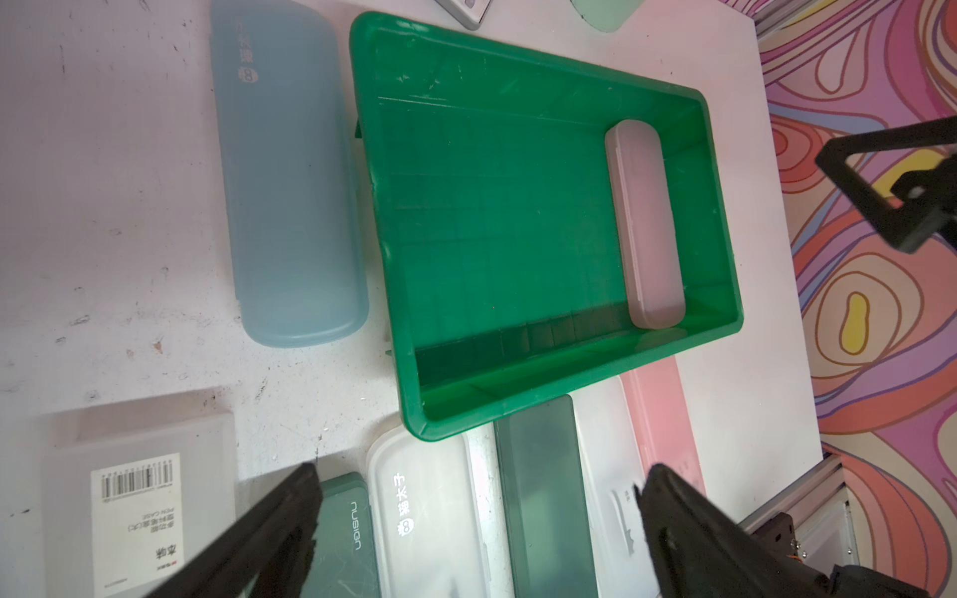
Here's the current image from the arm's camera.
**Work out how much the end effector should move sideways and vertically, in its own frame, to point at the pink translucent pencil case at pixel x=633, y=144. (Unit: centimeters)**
16.7 cm to the right, 6.0 cm up

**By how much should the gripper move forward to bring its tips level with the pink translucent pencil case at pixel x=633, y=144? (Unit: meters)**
0.330 m

